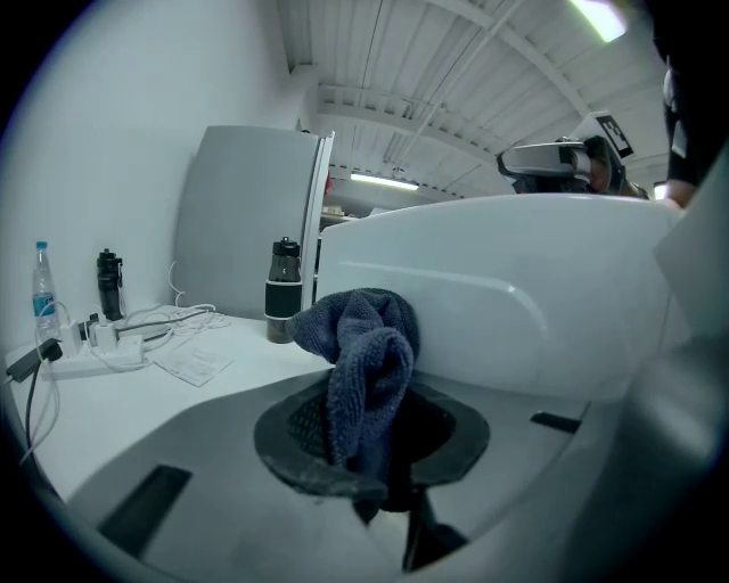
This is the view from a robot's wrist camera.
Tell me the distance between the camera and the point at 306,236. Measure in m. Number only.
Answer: 0.6
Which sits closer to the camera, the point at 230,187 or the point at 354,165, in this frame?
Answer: point at 230,187
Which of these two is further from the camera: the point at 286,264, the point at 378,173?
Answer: point at 378,173
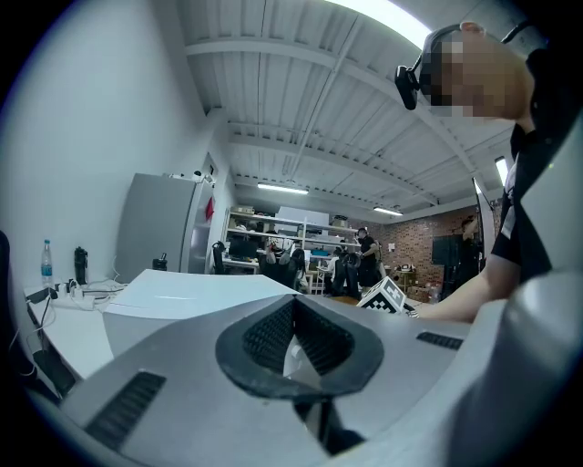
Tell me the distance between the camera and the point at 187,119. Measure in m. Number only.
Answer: 1.1
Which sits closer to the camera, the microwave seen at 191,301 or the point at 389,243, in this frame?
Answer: microwave seen at 191,301
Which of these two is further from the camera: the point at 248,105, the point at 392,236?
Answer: point at 392,236
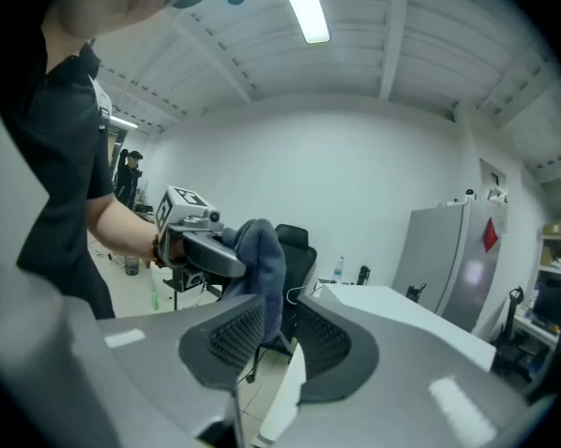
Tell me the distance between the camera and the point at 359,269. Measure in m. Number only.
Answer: 1.1
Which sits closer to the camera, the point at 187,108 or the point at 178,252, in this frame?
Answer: point at 178,252
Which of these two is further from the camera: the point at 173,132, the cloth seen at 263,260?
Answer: point at 173,132
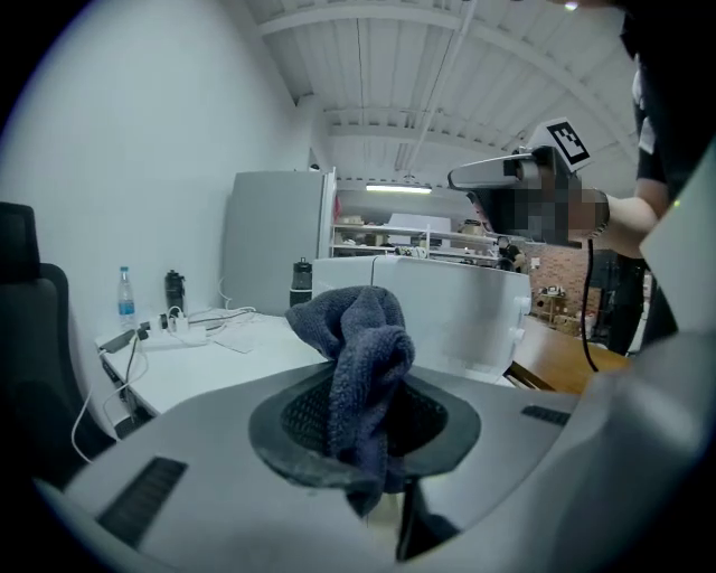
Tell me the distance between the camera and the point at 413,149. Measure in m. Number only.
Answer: 2.2
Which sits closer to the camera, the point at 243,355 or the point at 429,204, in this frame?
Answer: point at 243,355
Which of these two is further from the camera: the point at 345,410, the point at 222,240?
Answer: point at 222,240
